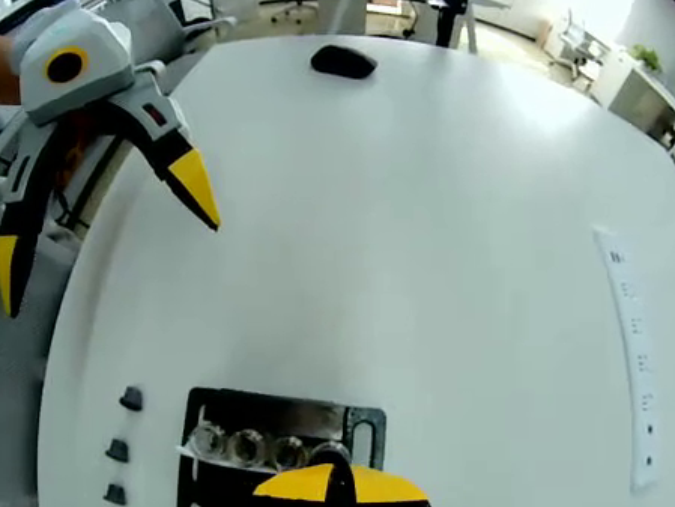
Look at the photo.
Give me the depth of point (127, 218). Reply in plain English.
Along the camera's viewing axis, point (127, 218) is 27.9 cm out.

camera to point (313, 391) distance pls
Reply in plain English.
Point (313, 391) has a depth from the camera of 19.9 cm.

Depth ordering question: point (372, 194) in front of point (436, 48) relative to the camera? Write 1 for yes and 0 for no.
1

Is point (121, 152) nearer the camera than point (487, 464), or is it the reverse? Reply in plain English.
In the comparison between point (121, 152) and point (487, 464), the closer to the camera is point (487, 464).

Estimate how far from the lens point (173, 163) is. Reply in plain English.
Point (173, 163) appears at a camera distance of 16.0 cm.

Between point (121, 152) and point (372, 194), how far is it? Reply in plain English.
Taking depth into account, point (372, 194) and point (121, 152) are 178.6 cm apart.

